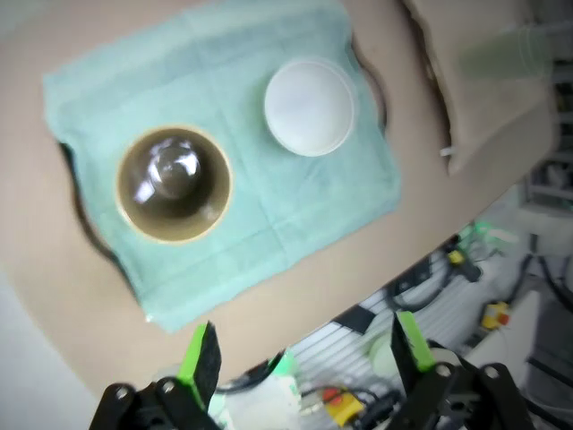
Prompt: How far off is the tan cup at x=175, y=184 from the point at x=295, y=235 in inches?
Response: 6.5

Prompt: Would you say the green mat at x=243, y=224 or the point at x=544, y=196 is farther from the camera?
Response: point at x=544, y=196

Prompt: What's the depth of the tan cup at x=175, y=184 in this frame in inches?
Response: 14.2

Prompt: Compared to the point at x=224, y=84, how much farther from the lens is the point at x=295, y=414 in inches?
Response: 8.0

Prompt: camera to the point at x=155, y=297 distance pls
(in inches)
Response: 14.8

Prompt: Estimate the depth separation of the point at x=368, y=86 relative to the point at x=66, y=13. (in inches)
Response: 5.9

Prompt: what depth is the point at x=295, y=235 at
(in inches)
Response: 16.6

